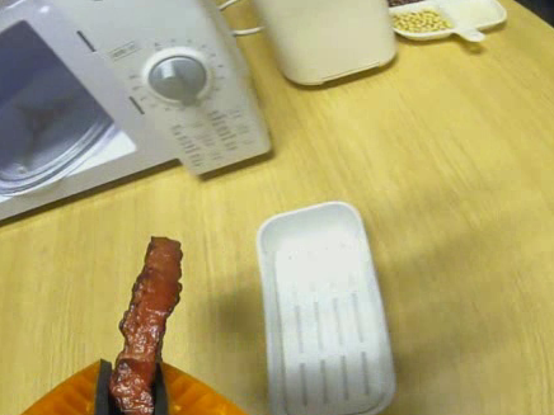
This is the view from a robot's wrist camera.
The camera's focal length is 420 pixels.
- camera depth of point (x=393, y=397) (inches): 10
- point (x=236, y=131) depth (from camera) (inches): 13
- closer to viewer point (x=123, y=382) vs point (x=390, y=342): point (x=123, y=382)
